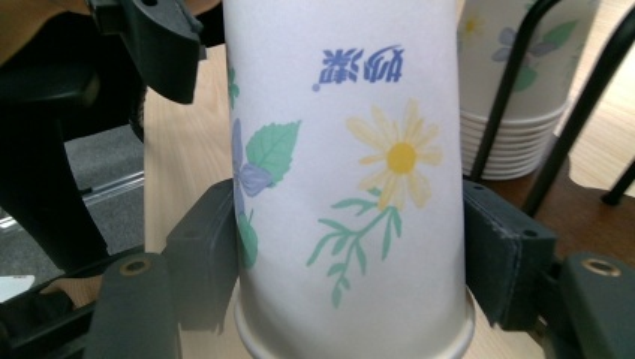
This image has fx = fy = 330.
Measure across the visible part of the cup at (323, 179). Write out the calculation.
True size ≈ 4.4 cm
Endpoints: (234, 183), (460, 174)
Apparent size = √((460 - 234)² + (183 - 174)²) = 226 px
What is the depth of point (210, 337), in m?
0.167
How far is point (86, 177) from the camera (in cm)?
128.8
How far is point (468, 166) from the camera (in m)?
0.204
